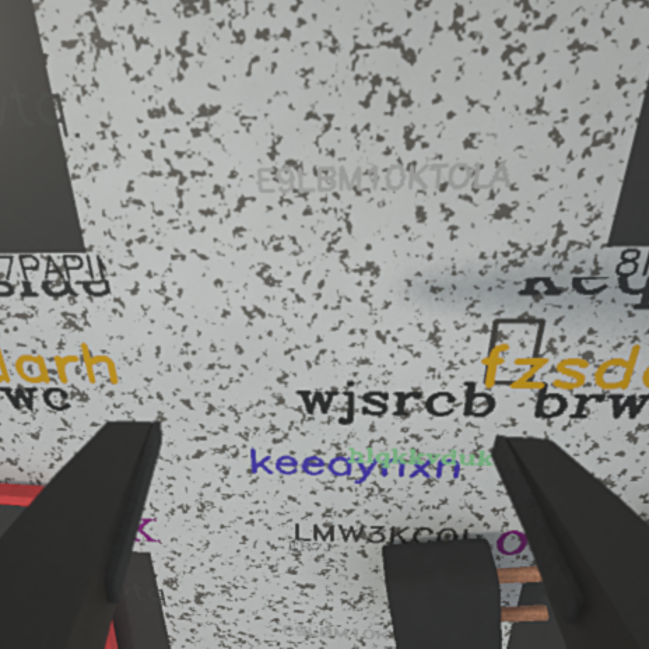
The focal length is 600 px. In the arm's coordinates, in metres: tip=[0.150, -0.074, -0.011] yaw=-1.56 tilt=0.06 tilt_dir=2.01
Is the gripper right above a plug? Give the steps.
Plug: pixel (451, 595)
Where the gripper would land: (326, 289)
Gap right in the image: about 0.043 m
Gap up in the image: about -0.089 m
Image right, in the arm's axes = (cos(yaw), sin(yaw)) = (cos(-1.56), sin(-1.56)) = (0.011, -1.000)
Image up, in the arm's axes = (-sin(yaw), cos(yaw)) = (1.000, 0.011)
Move = gap right * image right + gap up * image up = 0.043 * (0.011, -1.000) + (-0.089) * (1.000, 0.011) = (-0.089, -0.044) m
Goal = tip + move = (0.150, -0.074) + (-0.089, -0.044) = (0.061, -0.118) m
Length of the move = sqrt((-0.089)^2 + (-0.044)^2) = 0.099 m
Lined up (within 0.02 m)? 0.099 >= 0.02, so no
